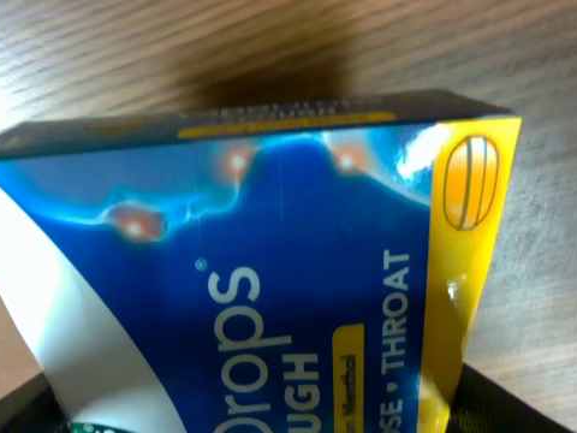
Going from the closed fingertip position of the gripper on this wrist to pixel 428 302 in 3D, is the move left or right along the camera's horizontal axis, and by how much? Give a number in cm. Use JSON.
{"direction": "right", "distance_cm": 2.7}

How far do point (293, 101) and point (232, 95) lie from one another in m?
0.02

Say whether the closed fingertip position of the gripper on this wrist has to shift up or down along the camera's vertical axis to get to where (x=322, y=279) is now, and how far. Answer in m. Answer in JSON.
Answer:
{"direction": "up", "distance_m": 0.025}

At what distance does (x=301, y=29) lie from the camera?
0.09m

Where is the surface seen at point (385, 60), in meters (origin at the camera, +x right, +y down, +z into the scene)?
(0.024, -0.039, 0.099)

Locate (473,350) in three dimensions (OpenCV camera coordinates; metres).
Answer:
(0.071, 0.051, 0.152)

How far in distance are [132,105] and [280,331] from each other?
7.4cm

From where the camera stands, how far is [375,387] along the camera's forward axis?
0.223ft

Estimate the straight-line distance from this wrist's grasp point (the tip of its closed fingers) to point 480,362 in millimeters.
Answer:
103

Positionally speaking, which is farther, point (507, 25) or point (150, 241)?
point (507, 25)

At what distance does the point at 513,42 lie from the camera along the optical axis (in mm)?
98

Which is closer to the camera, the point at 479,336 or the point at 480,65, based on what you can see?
the point at 480,65

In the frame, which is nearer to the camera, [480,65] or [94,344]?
[94,344]

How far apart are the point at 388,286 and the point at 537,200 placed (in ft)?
0.27

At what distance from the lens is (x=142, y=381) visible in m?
0.06

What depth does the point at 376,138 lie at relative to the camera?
54mm

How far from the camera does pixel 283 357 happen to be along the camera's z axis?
0.06 m

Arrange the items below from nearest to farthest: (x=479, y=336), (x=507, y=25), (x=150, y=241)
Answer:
1. (x=150, y=241)
2. (x=507, y=25)
3. (x=479, y=336)

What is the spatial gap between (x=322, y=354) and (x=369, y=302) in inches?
0.46

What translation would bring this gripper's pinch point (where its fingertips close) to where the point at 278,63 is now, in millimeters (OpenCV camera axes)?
(2, -73, 2)

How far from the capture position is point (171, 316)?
0.195ft

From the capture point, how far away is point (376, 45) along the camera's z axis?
9.7cm

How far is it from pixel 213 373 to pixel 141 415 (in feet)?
0.05

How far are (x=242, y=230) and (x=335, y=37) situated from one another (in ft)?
0.20

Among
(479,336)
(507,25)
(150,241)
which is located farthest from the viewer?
(479,336)

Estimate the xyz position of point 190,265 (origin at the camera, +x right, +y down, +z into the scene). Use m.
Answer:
(-0.014, 0.007, 0.057)

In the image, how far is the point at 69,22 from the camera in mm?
91
